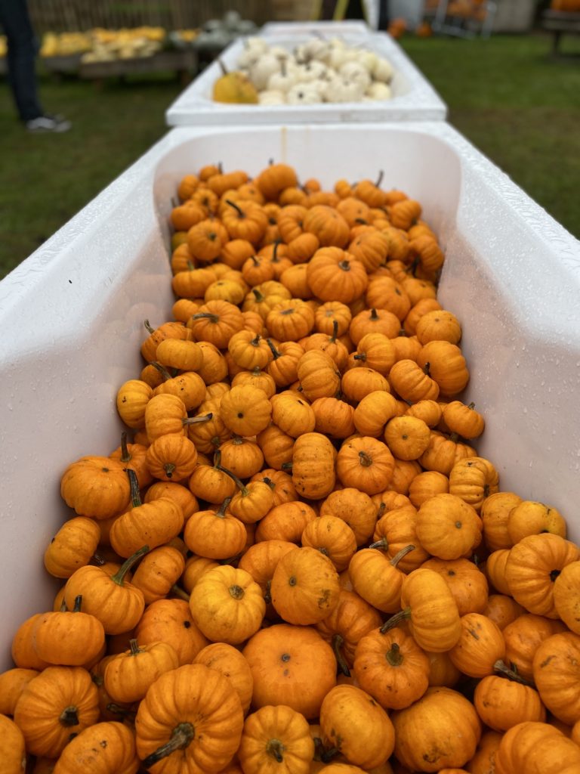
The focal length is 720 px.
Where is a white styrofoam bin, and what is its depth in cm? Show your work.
Pixel: (395, 107)
Edges: (170, 105), (432, 87)
Apparent size = sqrt((432 - 170)^2 + (105 - 87)^2) = 263 px
Actual size: about 70.0 cm
Distance from the camera = focal length * actual size / apparent size = 720 * 70.0 / 263 = 191.6 cm
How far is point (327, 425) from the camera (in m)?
1.174
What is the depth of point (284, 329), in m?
1.325
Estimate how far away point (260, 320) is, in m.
1.353
